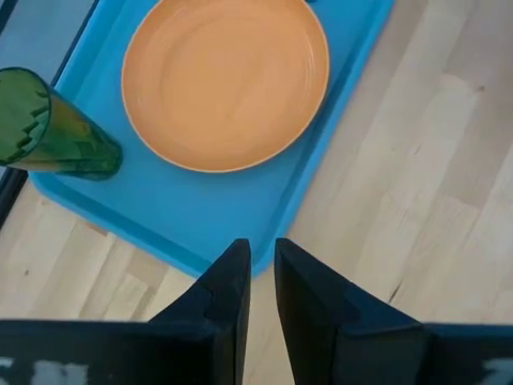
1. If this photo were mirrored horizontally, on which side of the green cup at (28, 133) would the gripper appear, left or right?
Left
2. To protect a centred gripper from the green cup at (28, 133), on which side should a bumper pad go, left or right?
Left
